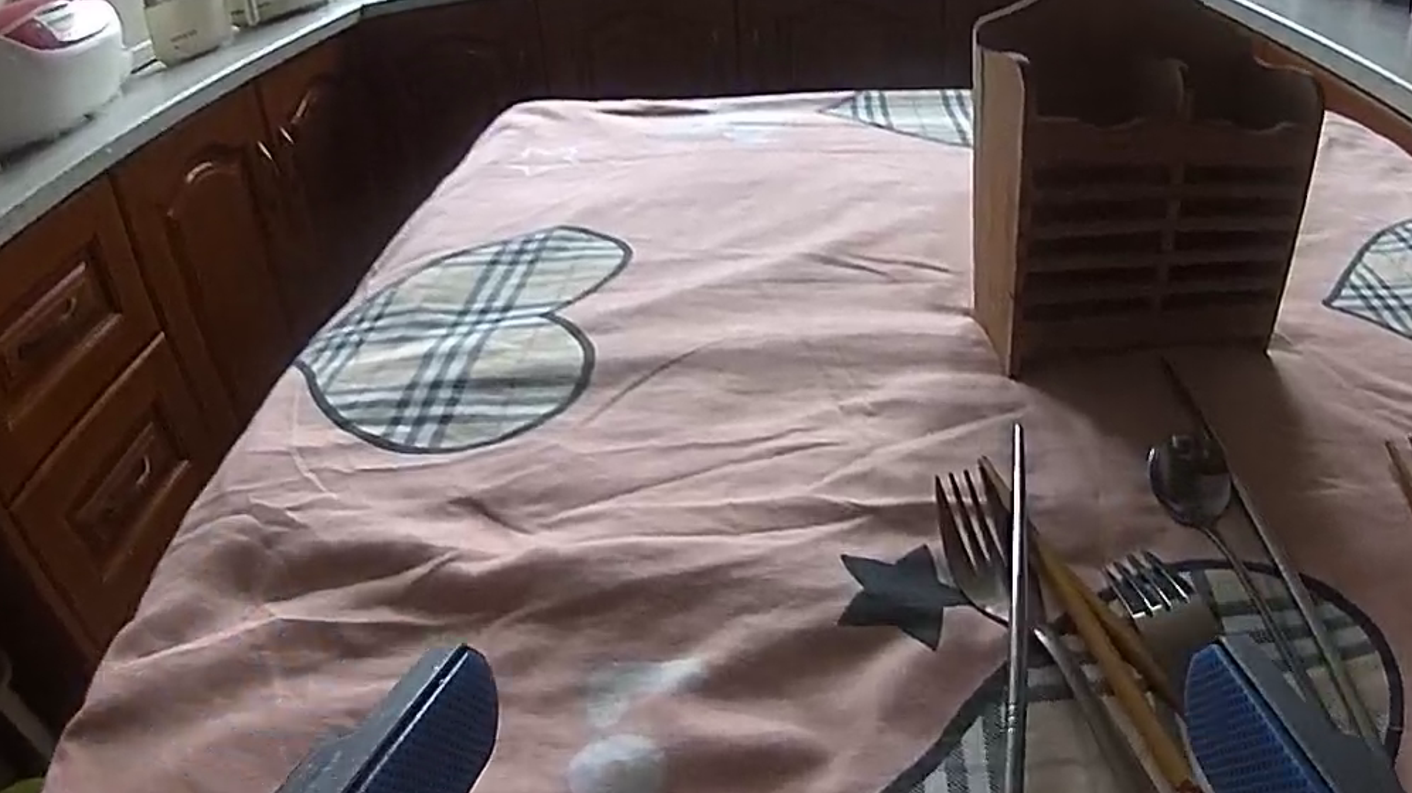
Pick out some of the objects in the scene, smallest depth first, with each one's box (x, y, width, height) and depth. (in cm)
1. metal fork: [1106, 551, 116, 160], 26.2 cm
2. metal spoon: [1149, 435, 177, 280], 30.0 cm

